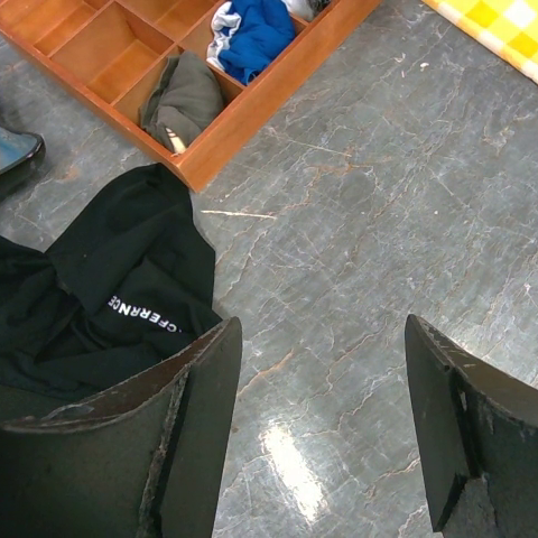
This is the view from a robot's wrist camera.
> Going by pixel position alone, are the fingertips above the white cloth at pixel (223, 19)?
no
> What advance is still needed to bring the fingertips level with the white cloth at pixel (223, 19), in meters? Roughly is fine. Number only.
0.34
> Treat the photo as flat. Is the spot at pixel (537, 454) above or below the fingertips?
below
